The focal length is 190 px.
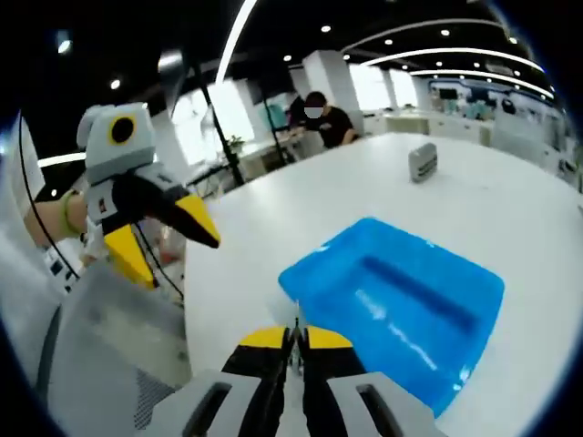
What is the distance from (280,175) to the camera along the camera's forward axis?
2.268ft

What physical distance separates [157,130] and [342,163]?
417.3 cm

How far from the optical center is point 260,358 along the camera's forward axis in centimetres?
6.5

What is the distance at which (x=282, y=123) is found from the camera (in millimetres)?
1604

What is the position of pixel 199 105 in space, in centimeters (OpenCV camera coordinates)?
(-193.4, -262.5, 298.8)

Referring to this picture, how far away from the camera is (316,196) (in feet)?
1.43

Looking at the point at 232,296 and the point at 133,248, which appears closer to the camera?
the point at 133,248

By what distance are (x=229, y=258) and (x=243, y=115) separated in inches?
163.27

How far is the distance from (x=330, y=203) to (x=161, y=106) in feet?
14.26

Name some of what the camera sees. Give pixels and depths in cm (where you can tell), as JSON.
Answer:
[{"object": "blue container", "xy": [401, 300], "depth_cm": 16.2}, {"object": "seated person", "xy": [322, 118]}, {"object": "thin metal tweezers", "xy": [295, 335]}]

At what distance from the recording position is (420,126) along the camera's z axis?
2.05 m

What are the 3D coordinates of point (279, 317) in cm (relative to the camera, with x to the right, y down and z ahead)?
(-1.6, 9.3, 19.8)

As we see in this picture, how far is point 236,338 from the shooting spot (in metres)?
0.19

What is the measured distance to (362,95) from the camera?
379.2cm

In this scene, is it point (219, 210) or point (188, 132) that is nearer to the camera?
point (219, 210)

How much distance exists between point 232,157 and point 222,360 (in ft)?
2.78

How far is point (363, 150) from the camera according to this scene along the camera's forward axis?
0.69 metres
